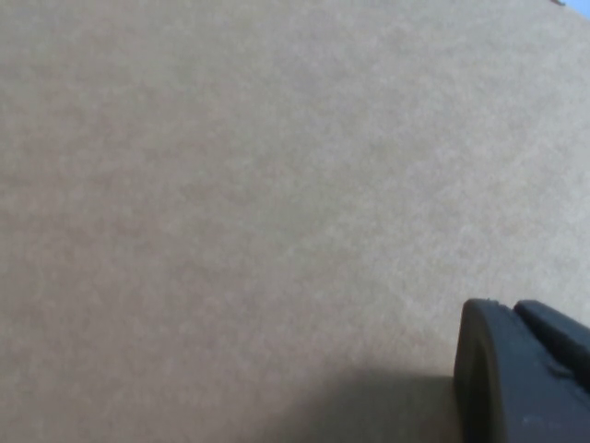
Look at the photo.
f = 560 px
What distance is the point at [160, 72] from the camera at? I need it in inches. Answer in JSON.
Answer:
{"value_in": 6.6}
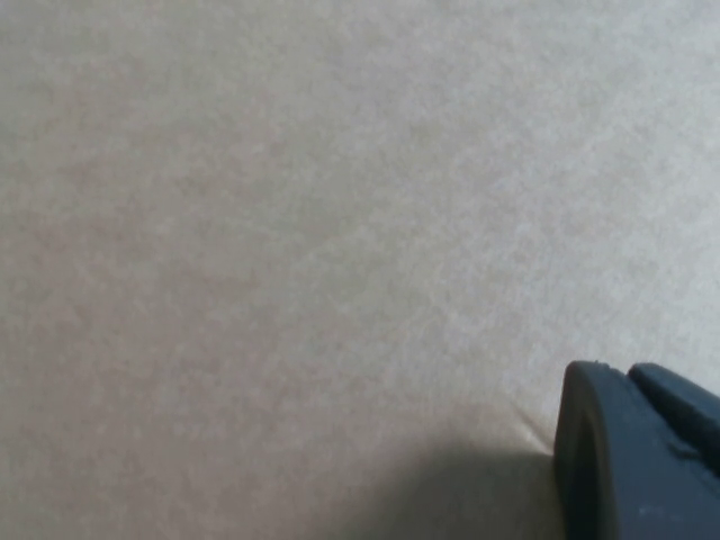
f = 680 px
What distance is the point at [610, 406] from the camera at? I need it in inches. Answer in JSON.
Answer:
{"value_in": 3.9}
